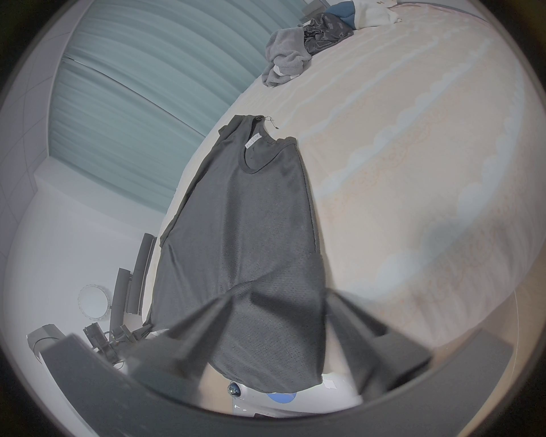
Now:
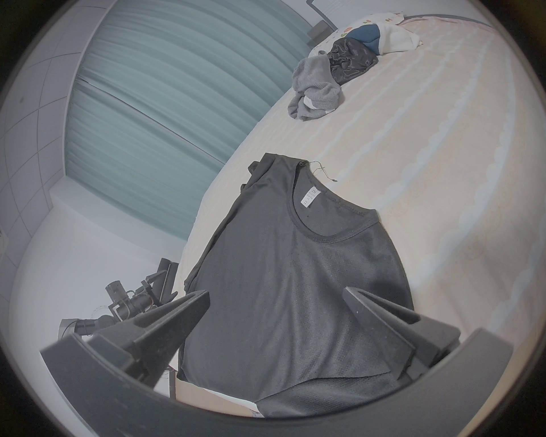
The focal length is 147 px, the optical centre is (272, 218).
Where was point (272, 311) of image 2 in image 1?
[215, 242]
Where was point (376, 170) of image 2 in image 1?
[309, 113]
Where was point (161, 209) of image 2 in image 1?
[144, 183]
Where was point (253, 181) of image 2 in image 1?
[221, 139]
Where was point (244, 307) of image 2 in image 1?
[198, 245]
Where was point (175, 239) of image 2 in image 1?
[158, 213]
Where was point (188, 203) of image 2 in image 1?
[171, 176]
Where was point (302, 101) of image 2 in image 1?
[272, 69]
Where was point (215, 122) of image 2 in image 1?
[199, 93]
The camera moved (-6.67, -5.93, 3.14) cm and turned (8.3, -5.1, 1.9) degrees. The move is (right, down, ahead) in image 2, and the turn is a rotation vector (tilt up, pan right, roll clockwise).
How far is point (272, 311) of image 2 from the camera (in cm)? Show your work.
In image 1: (215, 242)
Lens distortion: too large to triangulate
Depth by eye ≈ 18.4 cm
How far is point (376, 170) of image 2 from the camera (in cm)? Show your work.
In image 1: (309, 113)
Lens distortion: too large to triangulate
Depth by eye ≈ 15.5 cm
